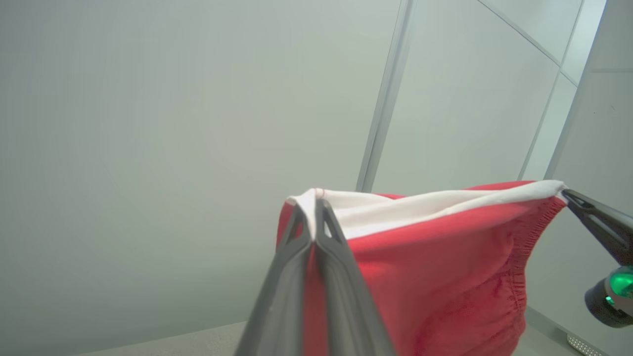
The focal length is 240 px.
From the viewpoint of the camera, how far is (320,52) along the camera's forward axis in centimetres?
45.6

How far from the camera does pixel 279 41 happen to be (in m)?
0.419
